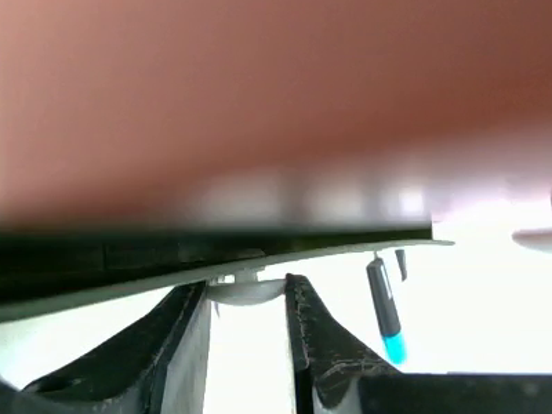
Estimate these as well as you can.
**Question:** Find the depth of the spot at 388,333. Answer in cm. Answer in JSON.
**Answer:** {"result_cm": 51.9}

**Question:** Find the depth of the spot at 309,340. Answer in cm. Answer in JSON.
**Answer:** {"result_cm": 9.8}

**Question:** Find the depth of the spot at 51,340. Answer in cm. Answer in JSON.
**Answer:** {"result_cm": 21.1}

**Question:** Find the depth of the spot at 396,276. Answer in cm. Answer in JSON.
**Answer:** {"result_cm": 55.1}

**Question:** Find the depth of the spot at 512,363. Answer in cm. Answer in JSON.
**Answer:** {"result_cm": 71.2}

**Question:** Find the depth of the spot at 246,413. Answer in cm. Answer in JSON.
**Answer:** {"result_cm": 31.8}

